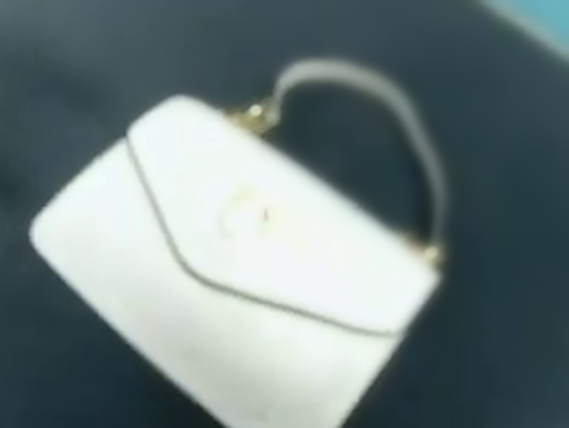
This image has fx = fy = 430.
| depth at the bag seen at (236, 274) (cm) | 21 |
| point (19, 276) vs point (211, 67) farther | point (211, 67) |
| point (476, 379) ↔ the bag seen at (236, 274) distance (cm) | 17 |
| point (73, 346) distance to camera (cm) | 25 |
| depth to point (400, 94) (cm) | 32 |
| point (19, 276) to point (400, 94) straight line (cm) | 32 |
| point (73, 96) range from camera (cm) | 34 |
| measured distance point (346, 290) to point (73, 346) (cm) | 18 |
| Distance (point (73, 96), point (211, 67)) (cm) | 12 |
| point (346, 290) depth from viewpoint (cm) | 20 |
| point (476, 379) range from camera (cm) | 24 |
